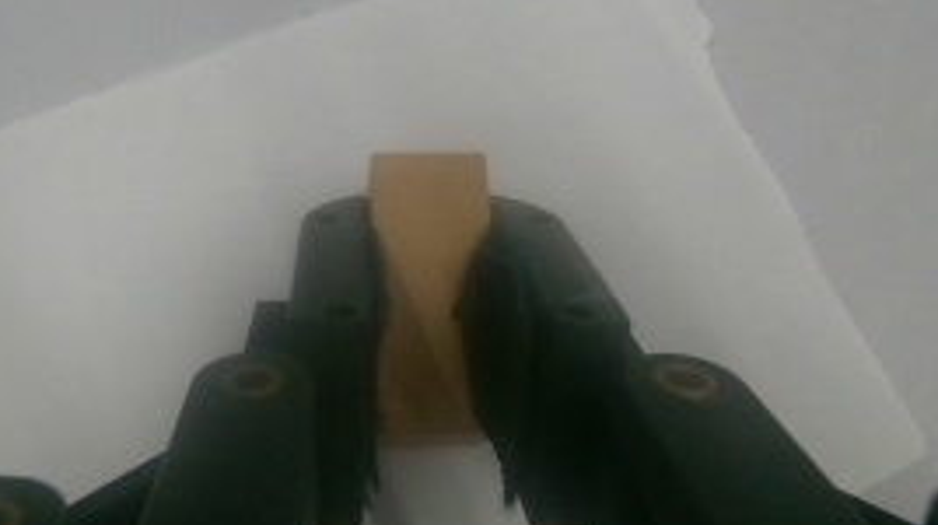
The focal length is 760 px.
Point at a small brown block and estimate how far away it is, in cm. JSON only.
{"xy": [428, 288], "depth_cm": 9.3}
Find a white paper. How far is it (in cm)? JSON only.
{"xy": [145, 260], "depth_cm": 11.6}
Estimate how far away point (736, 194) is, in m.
0.125
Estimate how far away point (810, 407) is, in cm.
11.3
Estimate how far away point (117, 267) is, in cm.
11.5
